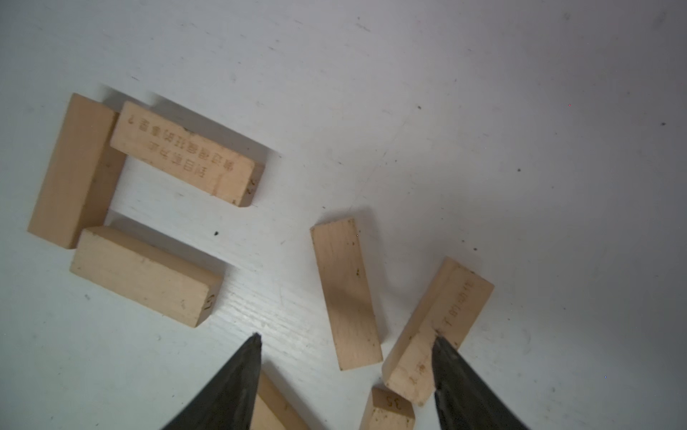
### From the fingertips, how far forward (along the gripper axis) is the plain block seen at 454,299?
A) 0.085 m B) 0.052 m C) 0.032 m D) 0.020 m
C

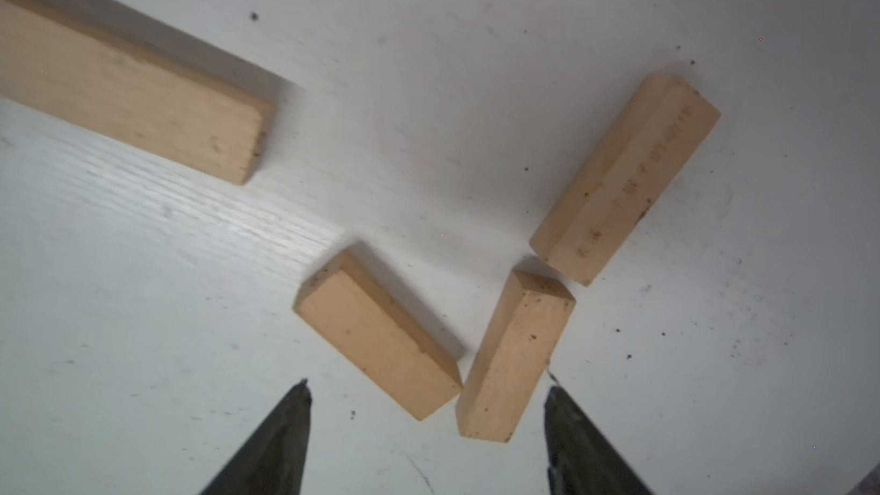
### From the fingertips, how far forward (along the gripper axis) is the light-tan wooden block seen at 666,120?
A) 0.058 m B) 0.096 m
A

